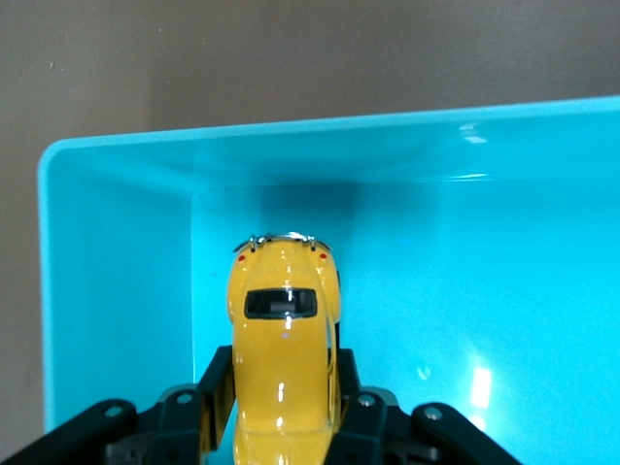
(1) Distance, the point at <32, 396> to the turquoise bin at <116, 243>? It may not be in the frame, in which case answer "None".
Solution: I get 21.3 cm.
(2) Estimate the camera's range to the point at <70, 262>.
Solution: It's about 17.0 cm away.
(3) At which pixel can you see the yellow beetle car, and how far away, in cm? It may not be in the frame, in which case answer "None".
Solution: <282, 348>, 13.9 cm
